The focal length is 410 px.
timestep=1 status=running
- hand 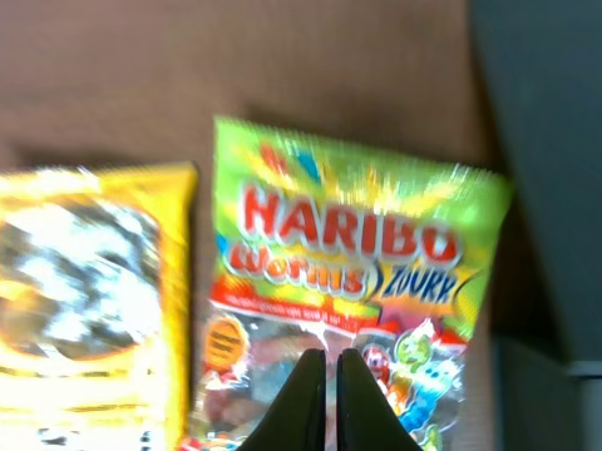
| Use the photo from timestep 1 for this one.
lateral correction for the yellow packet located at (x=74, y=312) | left |
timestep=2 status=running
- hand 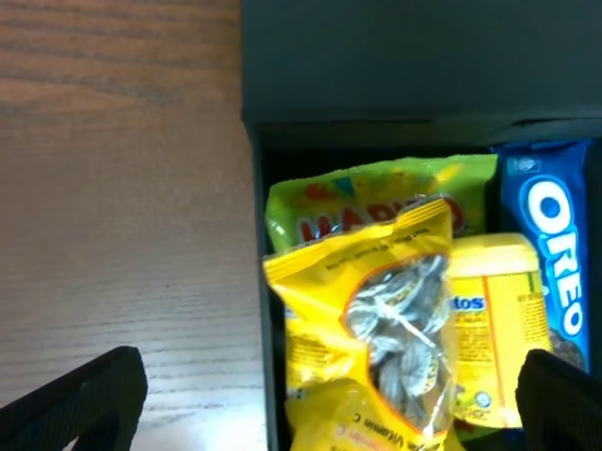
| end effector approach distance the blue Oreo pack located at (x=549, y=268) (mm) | 106 |
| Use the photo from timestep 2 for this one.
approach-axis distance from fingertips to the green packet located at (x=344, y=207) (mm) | 103 |
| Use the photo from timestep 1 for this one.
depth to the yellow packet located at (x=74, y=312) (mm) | 181 |
